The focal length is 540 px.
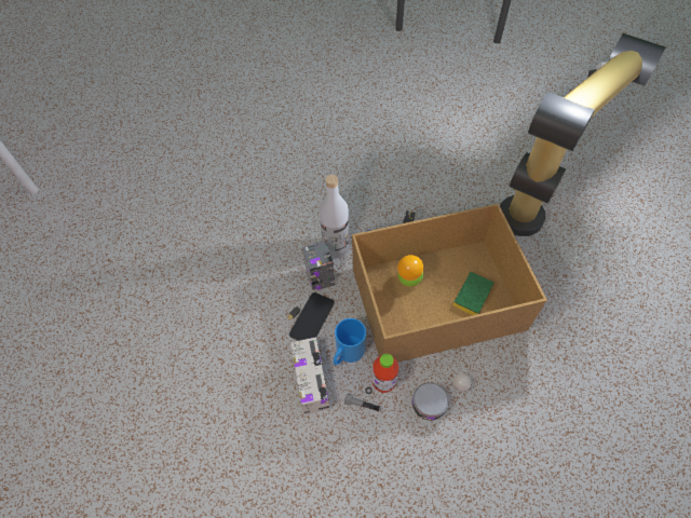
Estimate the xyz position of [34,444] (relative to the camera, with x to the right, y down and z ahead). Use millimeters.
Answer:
(-742, 441, 1281)

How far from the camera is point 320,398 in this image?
4.075ft

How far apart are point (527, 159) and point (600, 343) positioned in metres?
0.52

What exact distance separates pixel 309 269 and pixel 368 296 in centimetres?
17.8

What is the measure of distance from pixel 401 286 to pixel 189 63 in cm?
122.4

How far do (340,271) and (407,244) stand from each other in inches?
8.04

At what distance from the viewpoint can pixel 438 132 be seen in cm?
180.8

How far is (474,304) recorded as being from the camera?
56.15 inches

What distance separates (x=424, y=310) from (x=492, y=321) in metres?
0.21

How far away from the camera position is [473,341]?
138.3 cm

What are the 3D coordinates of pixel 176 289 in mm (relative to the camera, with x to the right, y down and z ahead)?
(-471, 86, 1501)

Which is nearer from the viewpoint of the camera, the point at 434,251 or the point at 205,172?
the point at 434,251

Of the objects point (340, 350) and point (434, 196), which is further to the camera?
point (434, 196)

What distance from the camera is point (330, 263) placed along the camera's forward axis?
4.588 ft

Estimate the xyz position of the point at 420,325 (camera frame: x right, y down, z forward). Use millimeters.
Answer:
(199, 176, 1426)

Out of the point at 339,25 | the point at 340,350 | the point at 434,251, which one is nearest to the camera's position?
the point at 340,350

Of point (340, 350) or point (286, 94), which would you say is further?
point (286, 94)

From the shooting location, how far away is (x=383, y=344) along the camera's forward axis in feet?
4.12

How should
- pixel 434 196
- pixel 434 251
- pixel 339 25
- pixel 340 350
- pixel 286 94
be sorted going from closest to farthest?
pixel 340 350, pixel 434 251, pixel 434 196, pixel 286 94, pixel 339 25

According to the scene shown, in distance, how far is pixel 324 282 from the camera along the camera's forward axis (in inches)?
57.70

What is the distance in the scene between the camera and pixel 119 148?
179.5 cm

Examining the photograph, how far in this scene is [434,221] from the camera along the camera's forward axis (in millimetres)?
1416

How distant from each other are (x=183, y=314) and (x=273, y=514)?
0.57 m
